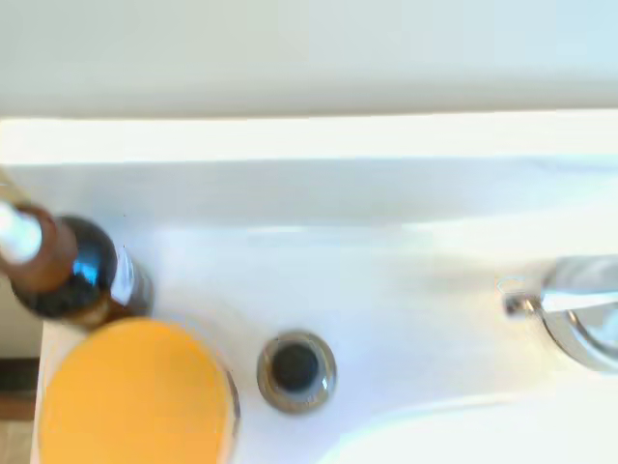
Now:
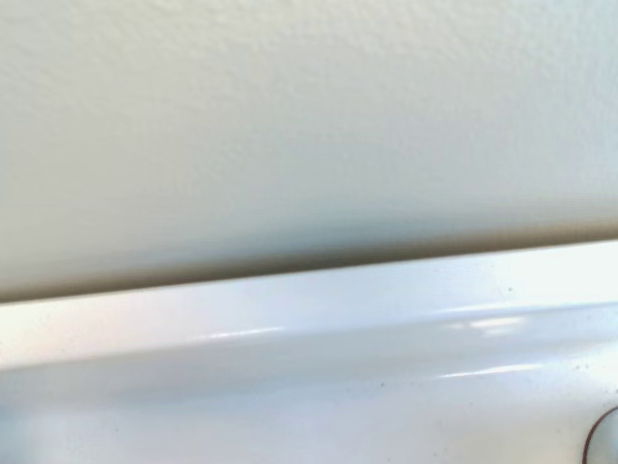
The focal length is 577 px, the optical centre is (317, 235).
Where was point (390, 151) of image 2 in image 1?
[415, 36]
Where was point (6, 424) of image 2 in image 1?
[134, 229]
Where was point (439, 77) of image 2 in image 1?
out of view
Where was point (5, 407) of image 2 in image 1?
[138, 213]
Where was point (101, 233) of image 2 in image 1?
[220, 86]
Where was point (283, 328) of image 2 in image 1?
[334, 158]
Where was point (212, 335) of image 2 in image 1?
[288, 159]
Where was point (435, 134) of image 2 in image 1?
[445, 26]
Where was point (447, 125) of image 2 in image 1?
[453, 19]
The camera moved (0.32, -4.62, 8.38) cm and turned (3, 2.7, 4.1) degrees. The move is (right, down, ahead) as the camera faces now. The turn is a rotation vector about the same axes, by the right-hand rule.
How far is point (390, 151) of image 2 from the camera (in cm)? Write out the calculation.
Same point in image 1: (415, 36)
Lens distortion: small
With the camera's turn undone = (415, 36) rotated by (-3, -2.7, -4.1) degrees = (373, 65)
Disparity in y = 65 - 151 = -86 px
Pixels from centre = 65 - 235 = -170 px
Depth = (focal length * move down - pixels from centre * move ahead) / disparity = (577 * (-4.62) - (-170) * 8.38) / (-86) = (-2665.74 - (-1424.6)) / (-86) = -1241.14 / (-86) = 14.4 cm
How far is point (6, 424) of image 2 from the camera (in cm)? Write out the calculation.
Same point in image 1: (134, 229)
Lens distortion: small
With the camera's turn undone = (134, 229) rotated by (-3, -2.7, -4.1) degrees = (104, 274)
Disparity in y = 274 - 424 = -150 px
Pixels from centre = 274 - 235 = 39 px
Depth = (focal length * move down - pixels from centre * move ahead) / disparity = (577 * (-4.62) - 39 * 8.38) / (-150) = (-2665.74 - 326.82) / (-150) = -2992.56 / (-150) = 20.0 cm
